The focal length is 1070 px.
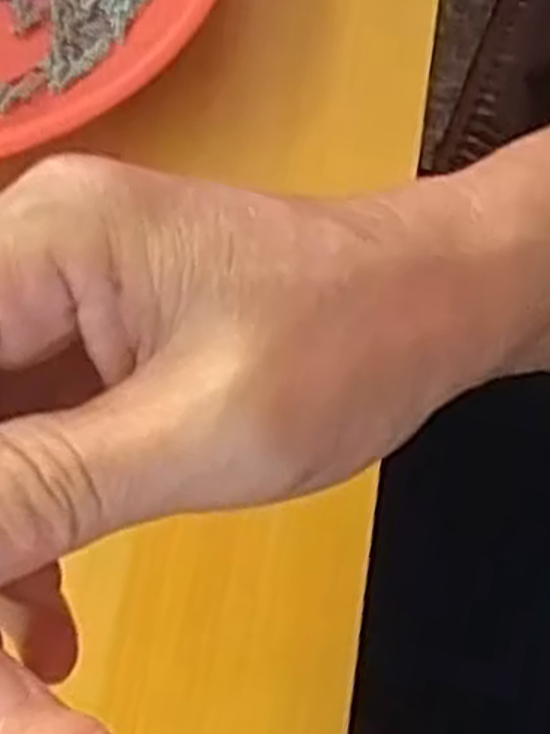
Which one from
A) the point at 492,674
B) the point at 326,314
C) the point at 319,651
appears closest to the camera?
the point at 326,314

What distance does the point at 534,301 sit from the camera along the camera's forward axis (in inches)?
8.22

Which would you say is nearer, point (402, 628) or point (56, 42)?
point (56, 42)

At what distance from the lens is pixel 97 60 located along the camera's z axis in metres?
0.341

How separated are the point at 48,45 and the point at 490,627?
0.264 metres

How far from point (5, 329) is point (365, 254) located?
0.062 metres

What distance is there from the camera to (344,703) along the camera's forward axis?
269 mm

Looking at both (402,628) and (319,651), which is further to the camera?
(402,628)

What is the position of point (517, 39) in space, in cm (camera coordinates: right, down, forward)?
(13.4, -18.2, 61.8)

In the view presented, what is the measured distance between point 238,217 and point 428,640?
0.276 m

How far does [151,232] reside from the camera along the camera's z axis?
17.2 cm

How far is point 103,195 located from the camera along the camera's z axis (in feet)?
0.567

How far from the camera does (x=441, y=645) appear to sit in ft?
1.360

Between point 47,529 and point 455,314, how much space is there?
0.081 metres

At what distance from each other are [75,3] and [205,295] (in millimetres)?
222

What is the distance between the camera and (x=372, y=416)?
0.182 metres

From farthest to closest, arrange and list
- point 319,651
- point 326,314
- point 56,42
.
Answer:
point 56,42 > point 319,651 > point 326,314

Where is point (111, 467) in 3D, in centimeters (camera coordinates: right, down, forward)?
(-2.6, 1.6, 16.6)

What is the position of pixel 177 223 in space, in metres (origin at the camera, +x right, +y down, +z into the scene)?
(-0.016, -0.023, 0.174)

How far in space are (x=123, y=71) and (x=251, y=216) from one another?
16.0 cm

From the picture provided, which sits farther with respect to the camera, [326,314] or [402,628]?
[402,628]

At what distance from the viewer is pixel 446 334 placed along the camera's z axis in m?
0.191

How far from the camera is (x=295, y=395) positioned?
0.170 meters
